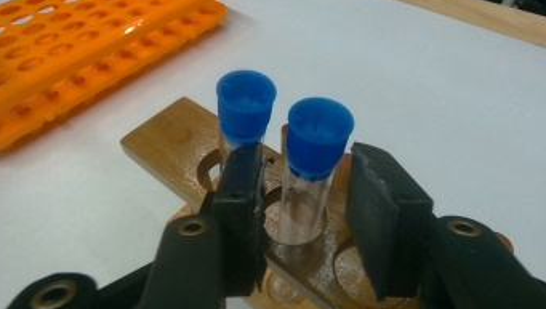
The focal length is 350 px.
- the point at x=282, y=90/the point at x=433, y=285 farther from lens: the point at x=282, y=90
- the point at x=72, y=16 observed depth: 0.281 metres
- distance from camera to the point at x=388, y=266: 0.074 metres
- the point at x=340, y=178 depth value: 0.104 metres
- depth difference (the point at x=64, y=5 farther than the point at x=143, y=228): 0.083 metres
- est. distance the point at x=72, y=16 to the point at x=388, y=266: 0.310 metres
